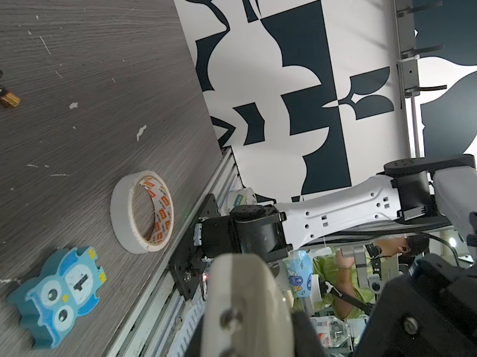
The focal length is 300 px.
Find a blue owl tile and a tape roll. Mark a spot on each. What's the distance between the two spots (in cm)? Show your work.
Blue owl tile: pixel (52, 299), depth ≈ 22.8 cm
Tape roll: pixel (138, 245), depth ≈ 33.4 cm
Gap across the image ≈ 2.9 cm
Depth gap = 33.4 - 22.8 = 10.6 cm
Distance = √(gap across the image² + depth gap²) = √(2.9² + 10.6²) = 11.0 cm
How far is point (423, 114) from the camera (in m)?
0.673
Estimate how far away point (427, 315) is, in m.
0.142
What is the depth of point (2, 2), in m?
0.253
